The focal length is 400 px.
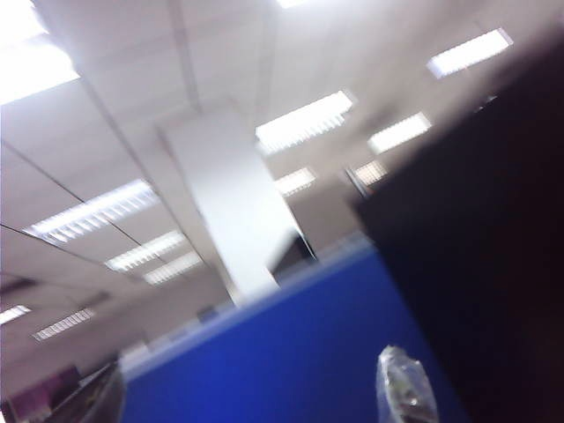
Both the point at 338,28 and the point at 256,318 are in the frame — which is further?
the point at 338,28

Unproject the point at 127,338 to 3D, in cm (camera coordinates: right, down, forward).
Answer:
(-263.3, 211.9, 663.6)

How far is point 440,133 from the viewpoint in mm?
306

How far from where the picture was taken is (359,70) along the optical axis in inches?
157.33

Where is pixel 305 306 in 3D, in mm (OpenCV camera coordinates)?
(30, 161, 671)

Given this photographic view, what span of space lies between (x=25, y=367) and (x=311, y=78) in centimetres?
634.6

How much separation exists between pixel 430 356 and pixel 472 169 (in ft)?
1.589

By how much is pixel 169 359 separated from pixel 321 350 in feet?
0.786

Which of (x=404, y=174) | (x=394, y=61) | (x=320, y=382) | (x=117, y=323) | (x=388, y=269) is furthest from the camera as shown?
(x=117, y=323)

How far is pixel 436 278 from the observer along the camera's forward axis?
1.228ft

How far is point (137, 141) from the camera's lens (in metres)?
3.227

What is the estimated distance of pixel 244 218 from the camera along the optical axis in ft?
10.387

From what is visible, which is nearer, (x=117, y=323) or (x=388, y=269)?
(x=388, y=269)

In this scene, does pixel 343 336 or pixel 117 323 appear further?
pixel 117 323

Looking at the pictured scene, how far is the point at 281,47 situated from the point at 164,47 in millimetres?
941

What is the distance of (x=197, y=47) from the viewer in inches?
102.65

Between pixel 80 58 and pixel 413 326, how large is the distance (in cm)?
232.8

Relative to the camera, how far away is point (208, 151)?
10.744 ft

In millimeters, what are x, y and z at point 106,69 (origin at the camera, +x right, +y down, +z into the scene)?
(-1082, -844, 2409)

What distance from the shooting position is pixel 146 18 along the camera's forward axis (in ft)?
7.268

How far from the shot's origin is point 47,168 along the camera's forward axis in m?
3.011

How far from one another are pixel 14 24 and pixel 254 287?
213.9 centimetres

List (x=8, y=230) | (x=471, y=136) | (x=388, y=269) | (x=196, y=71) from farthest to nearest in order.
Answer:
(x=8, y=230) → (x=196, y=71) → (x=388, y=269) → (x=471, y=136)
